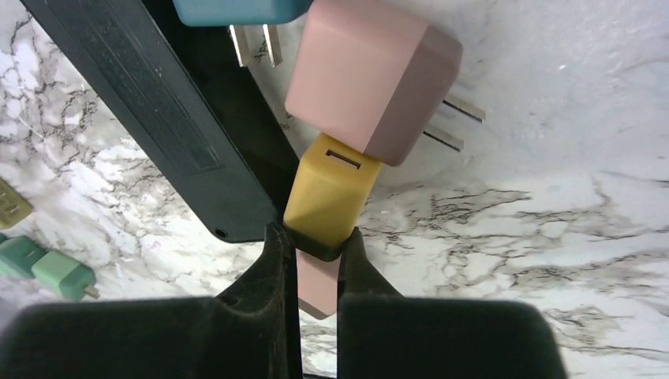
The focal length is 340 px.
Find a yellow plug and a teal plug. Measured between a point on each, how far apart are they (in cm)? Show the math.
Yellow plug: pixel (338, 171), depth ~ 11.2 cm
Teal plug: pixel (21, 253), depth ~ 34.6 cm
Offset across the image ~ 33.0 cm
Depth offset = 34.6 - 11.2 = 23.4 cm
Distance = sqrt(offset across the image**2 + depth offset**2) = sqrt(33.0**2 + 23.4**2) = 40.5 cm
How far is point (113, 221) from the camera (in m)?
0.27
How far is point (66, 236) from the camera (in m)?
0.32
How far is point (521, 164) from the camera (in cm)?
13.1
